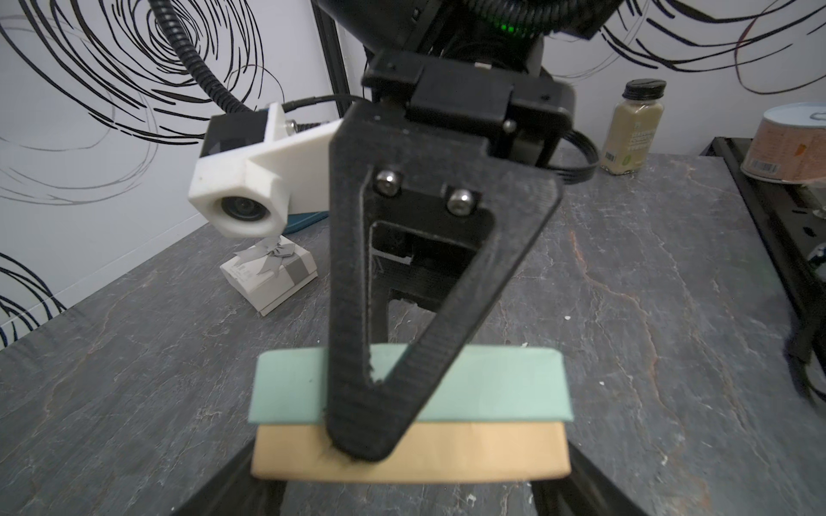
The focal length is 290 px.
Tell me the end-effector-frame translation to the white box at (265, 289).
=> Using the gripper's own axes, the move from the fingertips to the white box at (265, 289) is 0.151 m to the left, 0.074 m down and 0.194 m forward.
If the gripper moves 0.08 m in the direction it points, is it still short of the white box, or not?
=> yes
